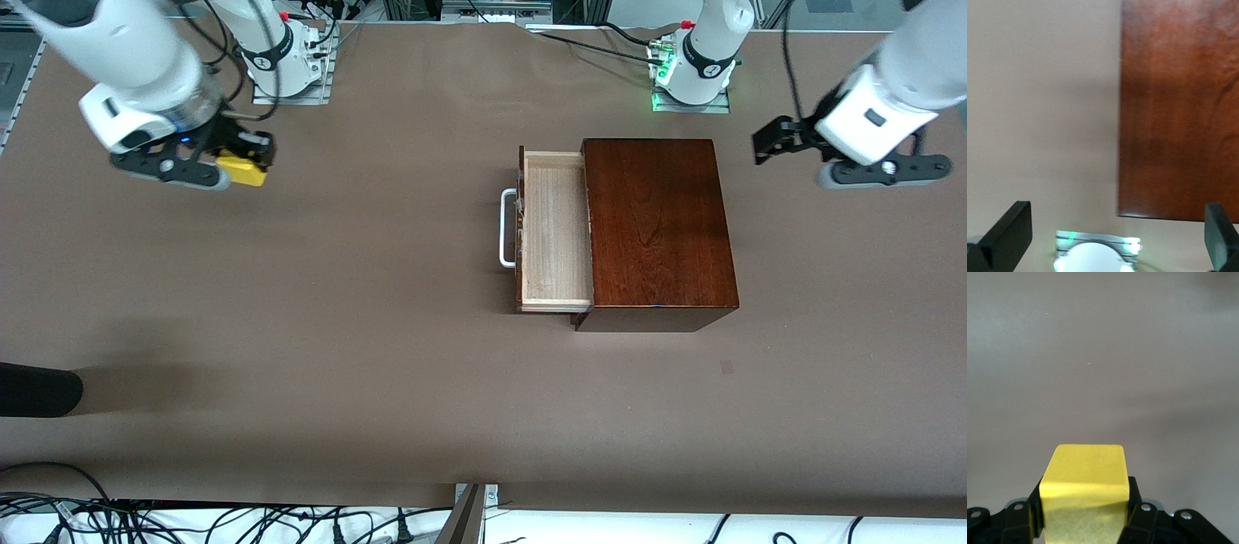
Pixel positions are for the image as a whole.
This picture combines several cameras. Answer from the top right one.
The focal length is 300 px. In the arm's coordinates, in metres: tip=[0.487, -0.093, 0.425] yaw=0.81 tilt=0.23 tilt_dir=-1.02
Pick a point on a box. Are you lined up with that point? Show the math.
Box: pixel (1226, 88)
Spot straight below the gripper: (1139, 93)
Offset right in the picture ≈ 0.110 m
Offset up in the picture ≈ 0.006 m
Picture right, in the arm's axes = (cos(yaw), sin(yaw)) = (cos(0.81), sin(0.81)) = (0.689, 0.724)
Picture up, in the arm's axes = (-sin(yaw), cos(yaw)) = (-0.724, 0.689)
Move = offset right · picture right + offset up · picture up = 0.110 · (0.689, 0.724) + 0.006 · (-0.724, 0.689) = (0.071, 0.084) m
Goal = tip + move = (0.487, -0.093) + (0.071, 0.084) = (0.558, -0.009) m
Length of the move = √(0.071² + 0.084²) = 0.110 m
Lined up (within 0.02 m)? 0.110 ≥ 0.02, so no
